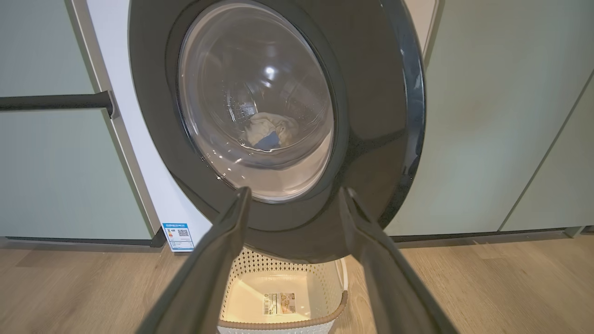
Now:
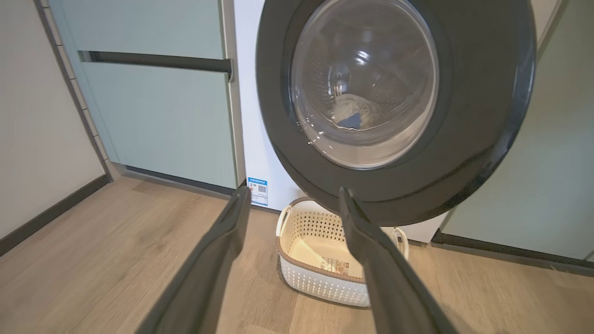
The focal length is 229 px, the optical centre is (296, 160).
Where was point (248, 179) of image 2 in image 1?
[164, 225]
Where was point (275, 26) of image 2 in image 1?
[152, 50]
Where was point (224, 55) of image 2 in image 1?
[97, 88]
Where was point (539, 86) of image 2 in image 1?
[434, 88]
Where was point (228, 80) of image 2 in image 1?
[109, 116]
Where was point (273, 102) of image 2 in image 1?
[169, 137]
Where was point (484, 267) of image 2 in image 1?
[420, 258]
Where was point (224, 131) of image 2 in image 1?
[118, 176]
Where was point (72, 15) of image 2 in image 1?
out of view
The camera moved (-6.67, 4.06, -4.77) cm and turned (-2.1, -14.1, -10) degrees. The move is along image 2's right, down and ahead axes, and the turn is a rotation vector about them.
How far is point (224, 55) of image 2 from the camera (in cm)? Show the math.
Match in image 1: (97, 88)
Lens distortion: too large to triangulate
Estimated depth ≈ 53.6 cm
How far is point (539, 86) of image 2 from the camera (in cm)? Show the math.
Match in image 1: (434, 88)
Lens distortion: too large to triangulate
Estimated depth ≈ 41.0 cm
